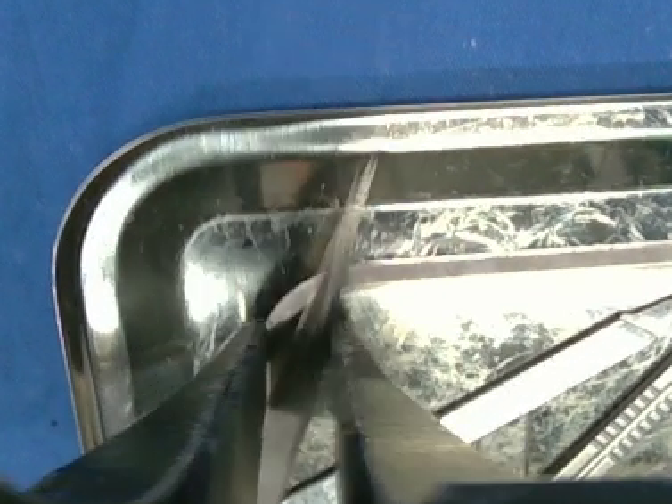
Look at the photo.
**Estimate how far from the lens the point at (275, 469) is. In centimetres, please.**
Around 16.0 cm.

**I need to know: is the point at (223, 499) nearer the camera than the thin silver instrument @ (293, 371) is? Return a boolean.**
True

**Estimate the camera's range to the point at (225, 214). In centimetres, please.**
Around 14.1 cm.

**Looking at this photo, is the point at (73, 15) farther from the camera than the point at (239, 308)? Return a boolean.**
False

**Please report the distance between the lens and the point at (460, 346). In centimetres, please.**
Around 15.5 cm.

**Please compute the straight-line distance between the point at (225, 214) and the thin silver instrument @ (293, 371). In centimetres, please.**
Around 3.7 cm.

**What's the distance from my viewpoint to the point at (646, 488), in centimetres?**
Around 3.4 cm.

